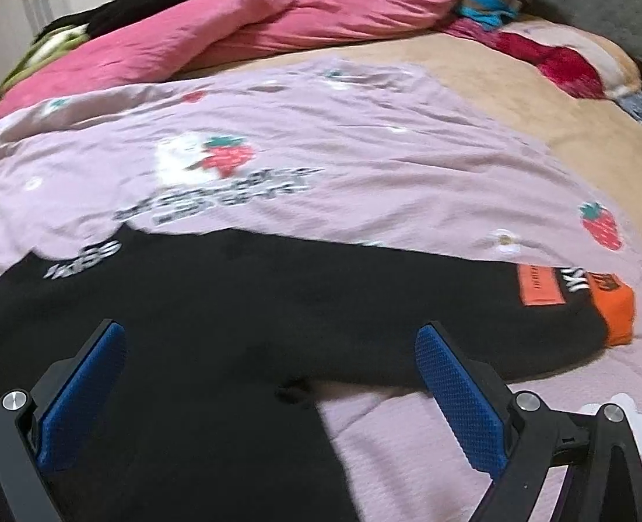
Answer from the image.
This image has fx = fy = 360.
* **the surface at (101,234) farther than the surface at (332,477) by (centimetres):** 18
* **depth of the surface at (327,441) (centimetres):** 21
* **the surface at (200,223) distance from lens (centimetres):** 37
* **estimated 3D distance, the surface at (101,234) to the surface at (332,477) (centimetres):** 36
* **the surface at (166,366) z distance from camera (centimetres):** 25
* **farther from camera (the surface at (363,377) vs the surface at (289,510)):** surface at (363,377)
